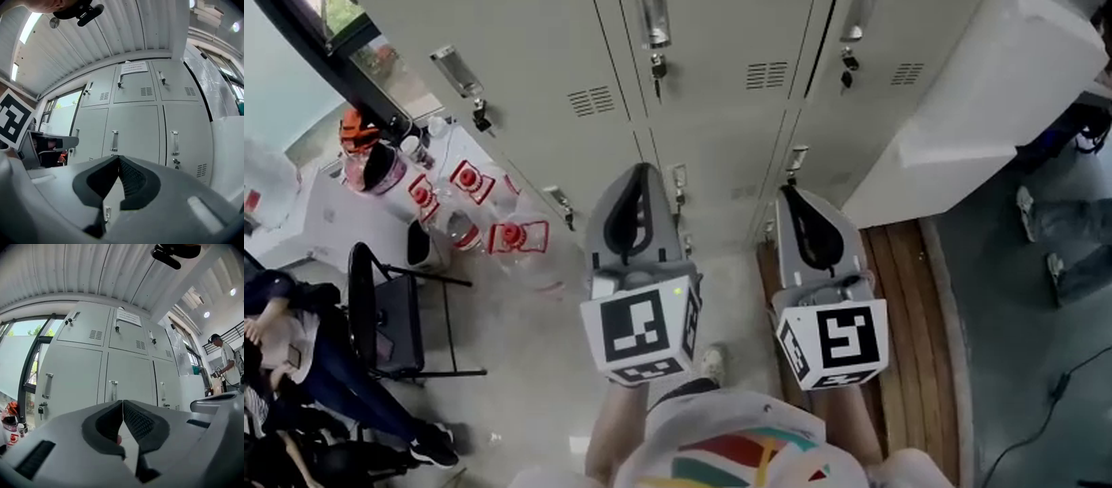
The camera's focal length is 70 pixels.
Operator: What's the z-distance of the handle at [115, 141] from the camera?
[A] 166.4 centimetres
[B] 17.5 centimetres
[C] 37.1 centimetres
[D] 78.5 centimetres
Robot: [C] 37.1 centimetres
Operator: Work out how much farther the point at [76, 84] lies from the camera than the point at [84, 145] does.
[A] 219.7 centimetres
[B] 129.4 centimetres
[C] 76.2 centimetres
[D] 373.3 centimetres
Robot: [B] 129.4 centimetres
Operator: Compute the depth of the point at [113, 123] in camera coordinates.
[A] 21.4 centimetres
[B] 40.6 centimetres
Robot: [B] 40.6 centimetres
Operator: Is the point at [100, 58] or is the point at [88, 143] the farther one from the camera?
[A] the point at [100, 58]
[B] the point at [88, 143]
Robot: [A] the point at [100, 58]
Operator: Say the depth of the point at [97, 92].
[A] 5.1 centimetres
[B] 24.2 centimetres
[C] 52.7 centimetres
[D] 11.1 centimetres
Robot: [C] 52.7 centimetres
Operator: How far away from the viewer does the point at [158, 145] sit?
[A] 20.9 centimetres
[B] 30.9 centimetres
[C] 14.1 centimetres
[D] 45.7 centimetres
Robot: [B] 30.9 centimetres
